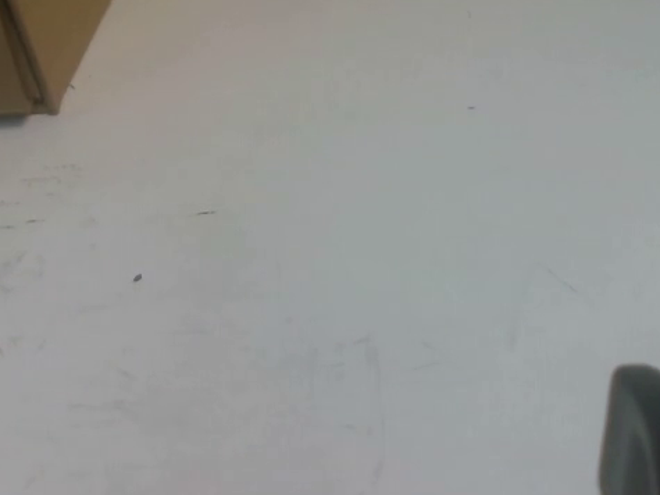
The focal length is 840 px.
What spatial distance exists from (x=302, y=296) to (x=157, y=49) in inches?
10.16

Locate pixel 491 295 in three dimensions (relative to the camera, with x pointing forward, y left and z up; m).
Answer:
(0.335, -0.065, -0.019)

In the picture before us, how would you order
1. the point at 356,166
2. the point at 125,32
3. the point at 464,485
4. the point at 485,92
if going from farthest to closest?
the point at 125,32 > the point at 485,92 > the point at 356,166 > the point at 464,485

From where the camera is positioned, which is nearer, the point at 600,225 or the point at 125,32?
the point at 600,225

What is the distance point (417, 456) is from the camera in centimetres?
27.7

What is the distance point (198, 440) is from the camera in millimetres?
290

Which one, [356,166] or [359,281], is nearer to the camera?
[359,281]

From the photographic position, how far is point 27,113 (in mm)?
472

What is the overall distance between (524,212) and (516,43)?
0.17 meters

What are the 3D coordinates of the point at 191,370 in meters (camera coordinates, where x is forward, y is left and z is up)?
(0.317, 0.053, -0.047)

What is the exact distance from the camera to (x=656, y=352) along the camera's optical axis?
0.997 feet

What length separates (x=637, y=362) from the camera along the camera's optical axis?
0.986 ft

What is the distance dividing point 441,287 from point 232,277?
0.09 metres

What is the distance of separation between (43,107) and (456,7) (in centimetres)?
26.3

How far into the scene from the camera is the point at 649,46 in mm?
484

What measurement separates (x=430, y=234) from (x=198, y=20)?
276 millimetres

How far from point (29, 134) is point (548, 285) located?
0.958ft

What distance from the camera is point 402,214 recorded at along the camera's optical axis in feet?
1.25

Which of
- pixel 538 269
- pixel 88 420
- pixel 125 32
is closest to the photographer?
pixel 88 420

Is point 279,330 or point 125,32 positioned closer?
point 279,330

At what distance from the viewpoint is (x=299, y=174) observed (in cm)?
41.3

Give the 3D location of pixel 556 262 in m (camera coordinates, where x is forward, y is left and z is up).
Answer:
(0.347, -0.094, -0.006)

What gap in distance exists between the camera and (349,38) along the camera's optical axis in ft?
1.72
